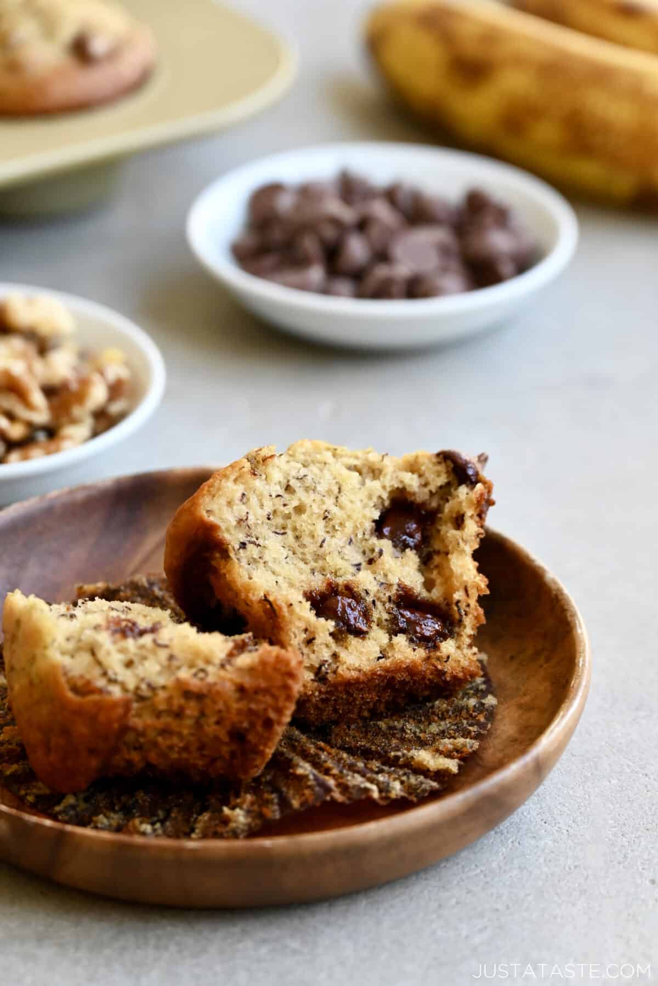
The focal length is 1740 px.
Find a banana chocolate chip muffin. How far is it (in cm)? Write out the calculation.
Location: (342, 566)
Edges: (176, 513), (481, 613)
Size in the image = sqrt((481 - 176)**2 + (613 - 513)**2) = 321 px
True size ~ 6.6 cm
Depth = focal length * true size / size in the image = 1740 * 6.6 / 321 = 35.8 cm
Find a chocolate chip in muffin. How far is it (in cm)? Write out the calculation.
Location: (341, 607)
Edges: (312, 589), (369, 625)
Size in the image = sqrt((369 - 312)**2 + (625 - 589)**2) = 67 px
True size ~ 1.4 cm
Depth = focal length * true size / size in the image = 1740 * 1.4 / 67 = 36.4 cm
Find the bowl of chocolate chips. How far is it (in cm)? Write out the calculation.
Location: (383, 243)
Edges: (187, 234), (575, 245)
Size in the image = sqrt((575 - 187)**2 + (245 - 234)**2) = 388 px
True size ~ 11.3 cm
Depth = focal length * true size / size in the image = 1740 * 11.3 / 388 = 50.7 cm
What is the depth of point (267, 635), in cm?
34.5
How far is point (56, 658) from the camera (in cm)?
32.7
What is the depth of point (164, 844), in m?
0.316
